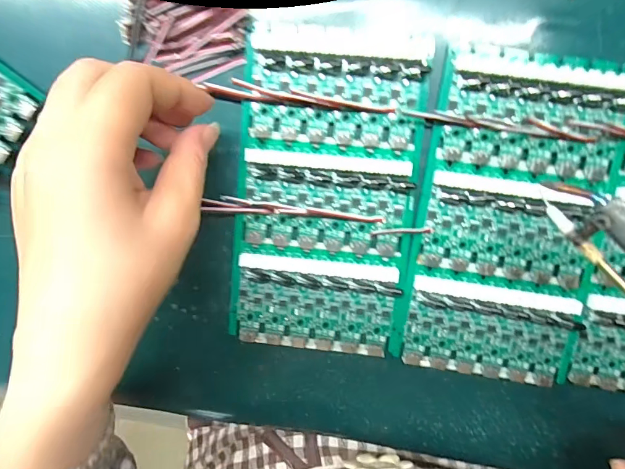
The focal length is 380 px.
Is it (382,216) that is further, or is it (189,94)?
(382,216)

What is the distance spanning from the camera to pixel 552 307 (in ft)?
0.75

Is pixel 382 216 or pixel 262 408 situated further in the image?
pixel 262 408

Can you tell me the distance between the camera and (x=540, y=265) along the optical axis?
9.02 inches

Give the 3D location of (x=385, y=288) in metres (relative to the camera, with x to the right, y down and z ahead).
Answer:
(0.044, 0.033, 0.235)

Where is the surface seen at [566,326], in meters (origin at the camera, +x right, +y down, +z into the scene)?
(0.153, 0.055, 0.231)

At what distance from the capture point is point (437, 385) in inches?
9.68

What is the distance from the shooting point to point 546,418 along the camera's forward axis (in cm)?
24.4

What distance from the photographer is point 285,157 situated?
0.23m

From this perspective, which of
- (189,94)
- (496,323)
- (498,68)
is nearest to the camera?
(189,94)

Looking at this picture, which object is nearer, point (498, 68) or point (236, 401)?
point (498, 68)

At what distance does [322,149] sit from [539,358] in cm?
18.5

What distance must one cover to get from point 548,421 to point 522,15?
24.4 cm

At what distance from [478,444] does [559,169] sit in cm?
17.8

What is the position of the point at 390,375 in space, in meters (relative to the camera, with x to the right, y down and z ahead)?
(0.050, 0.090, 0.246)

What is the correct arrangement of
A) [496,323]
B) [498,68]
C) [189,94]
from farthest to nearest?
[496,323], [498,68], [189,94]

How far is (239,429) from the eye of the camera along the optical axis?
29.8cm

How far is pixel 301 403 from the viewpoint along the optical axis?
25.4 centimetres

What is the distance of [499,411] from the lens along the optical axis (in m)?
0.25

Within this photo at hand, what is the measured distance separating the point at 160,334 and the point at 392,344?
0.15m

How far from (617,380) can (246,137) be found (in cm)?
26.9

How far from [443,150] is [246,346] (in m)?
0.17

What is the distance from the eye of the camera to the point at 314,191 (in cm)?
23.1
